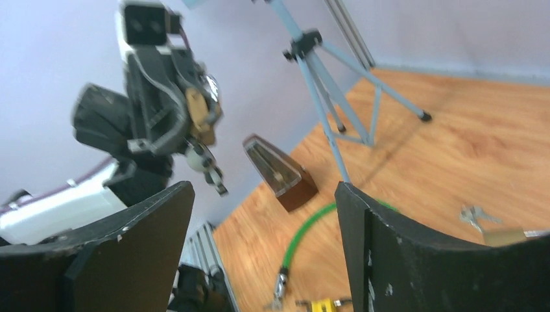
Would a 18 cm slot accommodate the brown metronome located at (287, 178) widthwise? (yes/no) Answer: yes
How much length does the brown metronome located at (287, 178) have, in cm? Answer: At full length, the brown metronome located at (287, 178) measures close to 19.8 cm.
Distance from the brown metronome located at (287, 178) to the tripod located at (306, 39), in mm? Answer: Straight-line distance, the tripod located at (306, 39) to the brown metronome located at (287, 178): 303 mm.
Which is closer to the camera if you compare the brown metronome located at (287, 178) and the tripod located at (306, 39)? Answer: Between the brown metronome located at (287, 178) and the tripod located at (306, 39), the lens is nearest to the tripod.
